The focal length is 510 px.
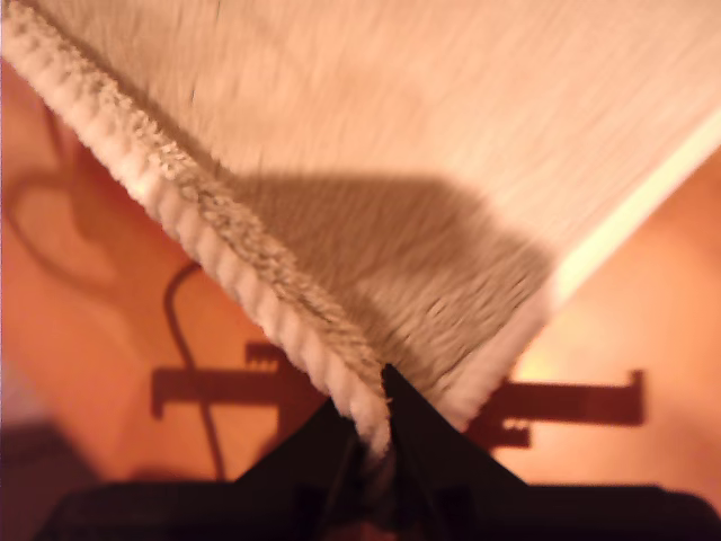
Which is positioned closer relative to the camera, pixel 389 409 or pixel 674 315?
pixel 389 409

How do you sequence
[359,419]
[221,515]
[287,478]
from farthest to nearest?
[359,419] → [287,478] → [221,515]

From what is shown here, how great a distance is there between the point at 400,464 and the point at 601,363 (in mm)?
112

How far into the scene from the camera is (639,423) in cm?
17.6

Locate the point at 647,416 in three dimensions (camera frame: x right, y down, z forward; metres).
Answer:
(0.096, 0.050, 0.176)

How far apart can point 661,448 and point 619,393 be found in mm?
22

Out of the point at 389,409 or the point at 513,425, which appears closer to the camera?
the point at 389,409

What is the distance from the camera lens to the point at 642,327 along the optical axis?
0.178 m

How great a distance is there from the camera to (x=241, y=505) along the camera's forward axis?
2.16 inches

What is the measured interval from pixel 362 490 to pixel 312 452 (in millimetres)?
22

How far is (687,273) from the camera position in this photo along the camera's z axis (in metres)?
0.177

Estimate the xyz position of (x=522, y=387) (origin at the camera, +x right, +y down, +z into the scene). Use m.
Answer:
(0.055, 0.041, 0.182)

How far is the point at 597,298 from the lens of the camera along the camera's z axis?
180mm

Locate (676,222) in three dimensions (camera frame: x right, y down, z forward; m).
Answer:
(0.106, -0.017, 0.177)

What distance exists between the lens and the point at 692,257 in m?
0.177

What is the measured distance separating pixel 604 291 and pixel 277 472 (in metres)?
0.140

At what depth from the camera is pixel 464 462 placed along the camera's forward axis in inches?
3.31

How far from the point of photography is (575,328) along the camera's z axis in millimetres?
180

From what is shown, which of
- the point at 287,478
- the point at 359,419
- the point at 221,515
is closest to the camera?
the point at 221,515

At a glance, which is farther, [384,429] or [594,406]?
[594,406]

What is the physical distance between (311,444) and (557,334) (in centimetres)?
11.9

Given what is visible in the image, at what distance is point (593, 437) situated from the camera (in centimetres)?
17.8
